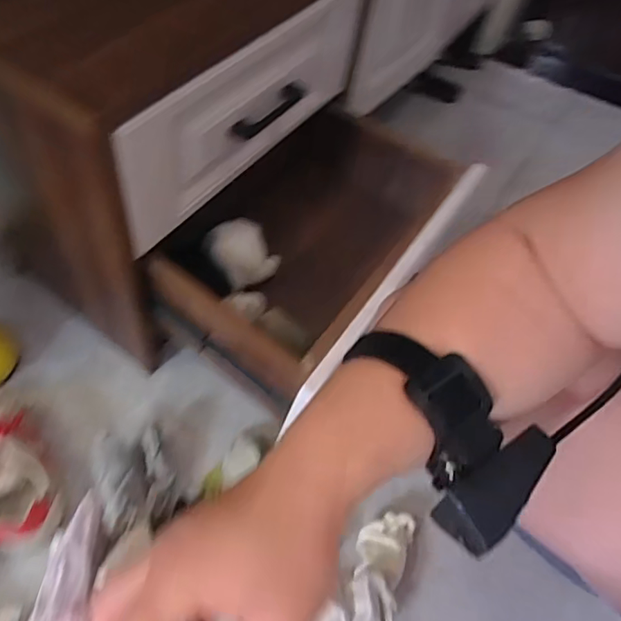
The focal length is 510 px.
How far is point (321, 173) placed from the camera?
72.9 centimetres

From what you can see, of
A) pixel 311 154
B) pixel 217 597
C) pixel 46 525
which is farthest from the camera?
pixel 311 154

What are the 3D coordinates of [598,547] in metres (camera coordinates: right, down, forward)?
(0.193, 0.159, 0.404)

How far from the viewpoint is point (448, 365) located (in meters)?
0.277

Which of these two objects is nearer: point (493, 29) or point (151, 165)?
point (151, 165)

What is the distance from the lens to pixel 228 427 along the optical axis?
0.689 m

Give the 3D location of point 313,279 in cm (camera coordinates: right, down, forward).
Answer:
(0.1, -5.1, 77.9)

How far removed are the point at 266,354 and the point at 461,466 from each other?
0.277m

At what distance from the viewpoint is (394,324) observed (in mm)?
297

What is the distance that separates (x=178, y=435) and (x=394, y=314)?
0.462 m

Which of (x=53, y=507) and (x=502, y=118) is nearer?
(x=53, y=507)

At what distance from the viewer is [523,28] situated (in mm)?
1451

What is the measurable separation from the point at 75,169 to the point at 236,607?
1.207 feet

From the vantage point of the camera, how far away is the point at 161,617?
0.730 feet

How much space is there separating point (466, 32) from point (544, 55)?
39.9 cm

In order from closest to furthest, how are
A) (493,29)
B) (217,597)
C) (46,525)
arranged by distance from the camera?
(217,597) < (46,525) < (493,29)

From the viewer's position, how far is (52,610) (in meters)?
0.468

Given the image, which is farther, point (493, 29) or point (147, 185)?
point (493, 29)

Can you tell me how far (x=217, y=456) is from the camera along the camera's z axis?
66.7 cm

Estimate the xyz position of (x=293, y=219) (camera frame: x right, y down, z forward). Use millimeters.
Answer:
(-28, -138, 750)

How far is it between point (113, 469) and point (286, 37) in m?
0.532

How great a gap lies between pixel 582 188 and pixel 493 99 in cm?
115.3

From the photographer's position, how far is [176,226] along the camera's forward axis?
0.552 m
